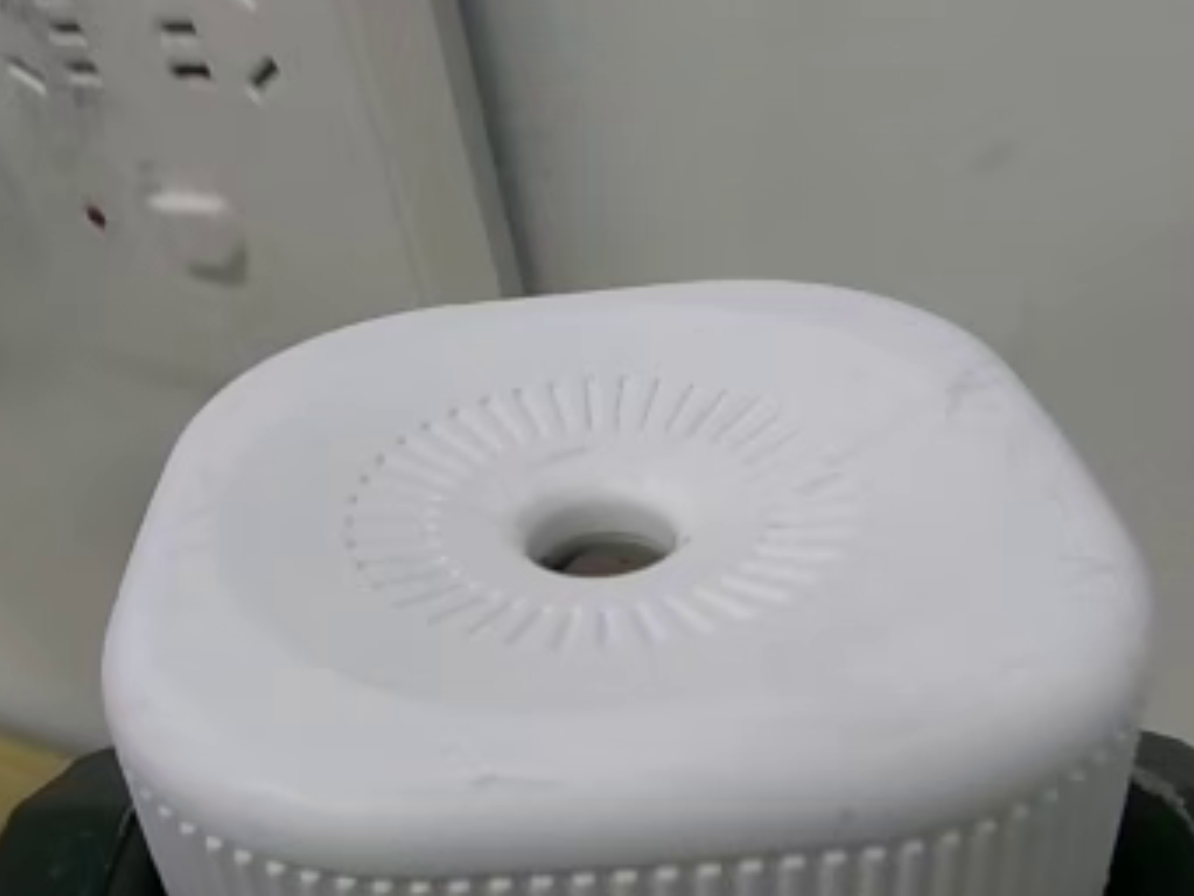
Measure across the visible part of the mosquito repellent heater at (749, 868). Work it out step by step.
Actual size ≈ 5.0 cm
Opposite edges: (155, 868), (1111, 868)
Apparent size = 1111 − 155 = 956 px
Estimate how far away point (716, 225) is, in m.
0.216
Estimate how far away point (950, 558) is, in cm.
7.1
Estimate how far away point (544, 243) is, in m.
0.231
